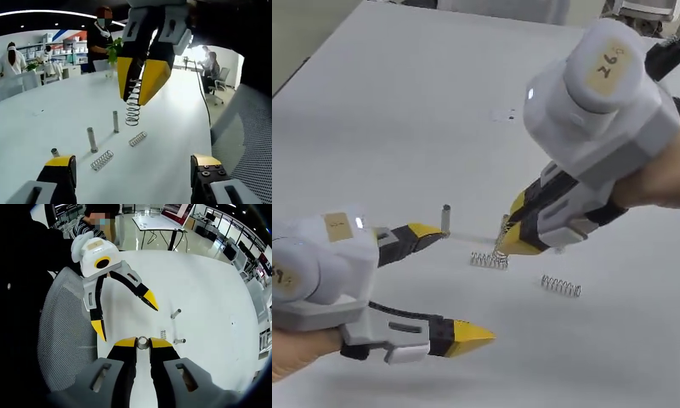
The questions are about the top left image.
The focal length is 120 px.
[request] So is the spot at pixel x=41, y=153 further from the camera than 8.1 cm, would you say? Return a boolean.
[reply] True
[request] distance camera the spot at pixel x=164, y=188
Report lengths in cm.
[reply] Looks like 15.6 cm.
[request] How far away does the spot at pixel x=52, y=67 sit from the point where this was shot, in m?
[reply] It's 1.993 m away.
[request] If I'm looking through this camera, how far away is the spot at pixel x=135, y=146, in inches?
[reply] Maybe 10.2 in.
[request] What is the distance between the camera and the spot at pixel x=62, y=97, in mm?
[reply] Roughly 543 mm.
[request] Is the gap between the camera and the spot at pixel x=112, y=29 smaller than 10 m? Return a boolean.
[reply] True
